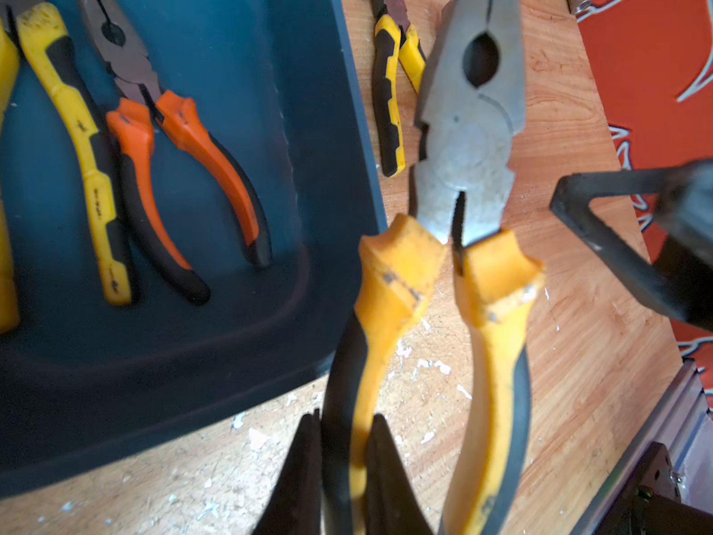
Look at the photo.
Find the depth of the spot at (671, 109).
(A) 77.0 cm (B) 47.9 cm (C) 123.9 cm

(B)

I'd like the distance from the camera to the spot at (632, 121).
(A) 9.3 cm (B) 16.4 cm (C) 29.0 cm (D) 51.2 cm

(D)

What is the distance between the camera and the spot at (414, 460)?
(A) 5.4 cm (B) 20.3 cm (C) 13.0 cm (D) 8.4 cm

(B)

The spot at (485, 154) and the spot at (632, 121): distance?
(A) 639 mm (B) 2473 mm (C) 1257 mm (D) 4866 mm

(A)

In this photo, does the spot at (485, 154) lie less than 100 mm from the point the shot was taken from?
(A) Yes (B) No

(A)

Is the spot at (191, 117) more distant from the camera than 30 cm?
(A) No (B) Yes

(A)

